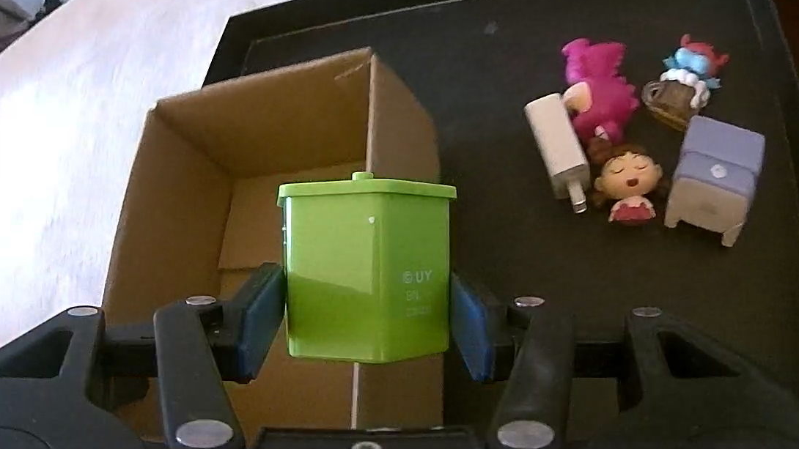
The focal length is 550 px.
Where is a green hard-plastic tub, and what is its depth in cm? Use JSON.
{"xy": [365, 242], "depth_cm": 11.6}
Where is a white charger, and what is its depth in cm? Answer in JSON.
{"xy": [569, 169], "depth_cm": 24.3}
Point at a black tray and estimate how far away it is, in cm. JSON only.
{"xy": [475, 34], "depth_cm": 34.3}
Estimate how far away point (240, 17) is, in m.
0.41
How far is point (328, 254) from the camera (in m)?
0.12
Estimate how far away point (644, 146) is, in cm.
26.1
